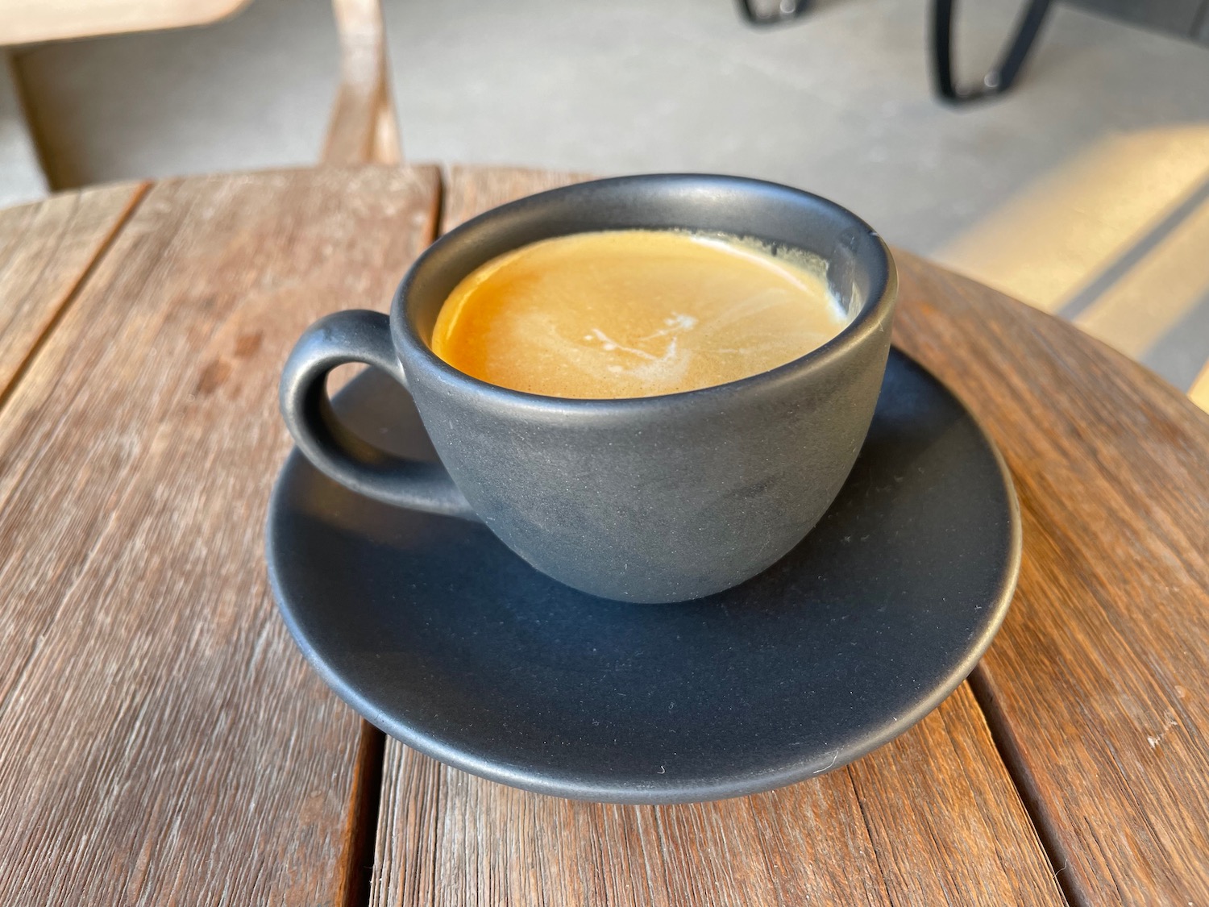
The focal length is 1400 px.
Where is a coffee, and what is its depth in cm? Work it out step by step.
Position in the image: (635, 314)
Edge pixels: (435, 324), (834, 302)
Apparent span = sqrt((834 - 435)**2 + (324 - 302)**2) = 400 px
Real span ~ 8.0 cm
Depth = focal length * real span / apparent span = 1400 * 8.0 / 400 = 28.0 cm
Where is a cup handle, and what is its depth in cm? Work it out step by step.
Position in the image: (341, 440)
Edge pixels: (307, 329), (411, 508)
Apparent span = sqrt((411 - 307)**2 + (508 - 329)**2) = 207 px
Real span ~ 4.0 cm
Depth = focal length * real span / apparent span = 1400 * 4.0 / 207 = 27.1 cm
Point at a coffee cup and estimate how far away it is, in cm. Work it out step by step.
Position in the image: (623, 450)
Edge pixels: (294, 430), (879, 382)
Apparent span = sqrt((879 - 294)**2 + (430 - 382)**2) = 587 px
Real span ~ 10.2 cm
Depth = focal length * real span / apparent span = 1400 * 10.2 / 587 = 24.3 cm
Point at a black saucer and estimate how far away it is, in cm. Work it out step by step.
Position in the image: (654, 660)
Edge pixels: (297, 642), (1005, 600)
Apparent span = sqrt((1005 - 297)**2 + (642 - 600)**2) = 709 px
Real span ~ 12.6 cm
Depth = focal length * real span / apparent span = 1400 * 12.6 / 709 = 24.9 cm
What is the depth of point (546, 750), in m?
0.23
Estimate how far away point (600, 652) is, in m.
0.25
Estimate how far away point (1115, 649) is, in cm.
26.4
